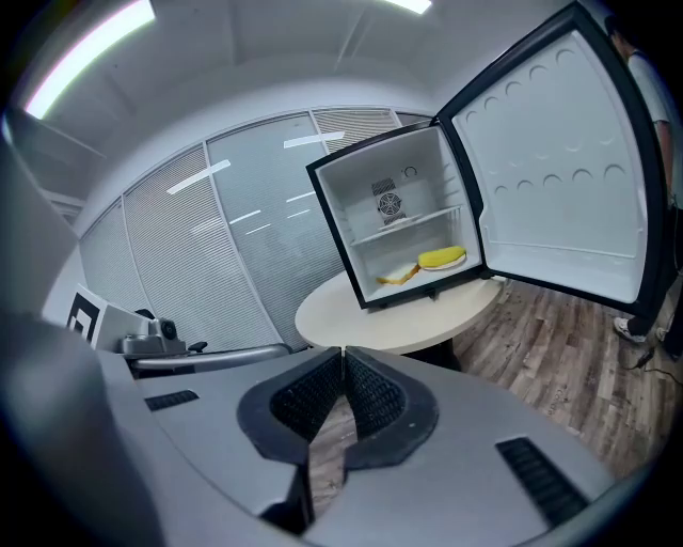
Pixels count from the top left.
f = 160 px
Where along the depth axis is the label @ <386, 189>, counting from the camera? 56.7 cm.
Need depth of the spot at pixel <454, 215> from the camera. I'd estimate 44.4 cm.
Compute the depth of the spot at pixel <332, 308> in camera coordinates. That's 64.0 cm.
Under 83 cm from the camera, the spot at pixel <326, 266>? Answer yes or no. no
Depth reading at the spot at pixel <328, 144>? Around 141.8 cm.
